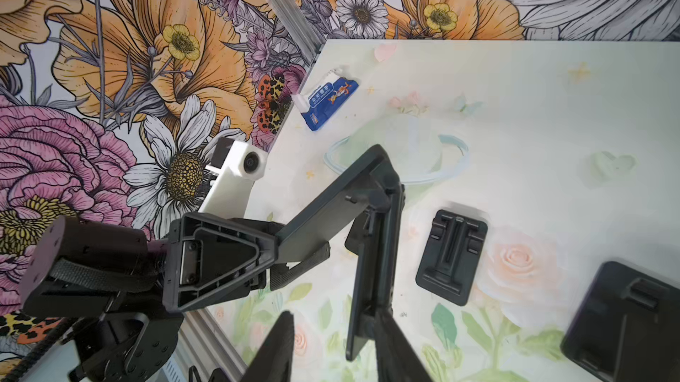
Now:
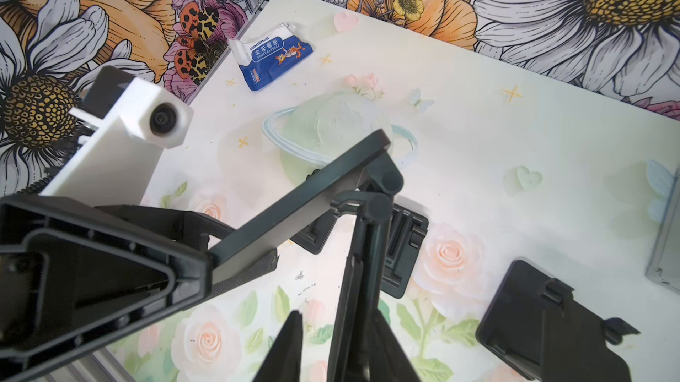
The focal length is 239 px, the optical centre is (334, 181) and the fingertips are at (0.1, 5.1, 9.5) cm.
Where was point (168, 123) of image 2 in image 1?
[254, 164]
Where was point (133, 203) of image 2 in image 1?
[239, 217]
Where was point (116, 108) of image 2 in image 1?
[226, 161]
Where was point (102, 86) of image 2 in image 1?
[219, 149]
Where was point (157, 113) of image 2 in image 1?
[247, 159]
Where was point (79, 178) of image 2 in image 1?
[212, 204]
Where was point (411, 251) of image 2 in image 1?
[470, 258]
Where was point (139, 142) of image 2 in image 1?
[239, 179]
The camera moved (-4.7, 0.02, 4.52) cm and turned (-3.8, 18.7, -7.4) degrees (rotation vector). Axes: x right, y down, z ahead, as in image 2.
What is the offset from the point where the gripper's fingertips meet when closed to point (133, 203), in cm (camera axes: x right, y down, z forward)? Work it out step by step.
Same point in image 1: (239, 217)
Lens distortion: small, but non-square pixels can throw off triangulation
Estimated depth: about 15.8 cm
Right of the camera: about -13.3 cm
Down from the camera: about 1.3 cm
Offset = (right, down, depth) - fingertips = (-13.3, 1.3, 15.8) - (0.1, 5.1, 9.5) = (-13.4, -3.8, 6.3) cm
Between the fingers? no
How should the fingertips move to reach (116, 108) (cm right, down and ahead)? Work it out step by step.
Same point in image 1: (226, 161)
Lens distortion: small, but non-square pixels can throw off triangulation
Estimated depth: about 13.5 cm
Right of the camera: about -12.3 cm
Down from the camera: about -3.9 cm
Offset = (right, down, depth) - fingertips = (-12.3, -3.9, 13.5) - (0.1, 5.1, 9.5) = (-12.4, -9.0, 4.0) cm
Between the fingers? no
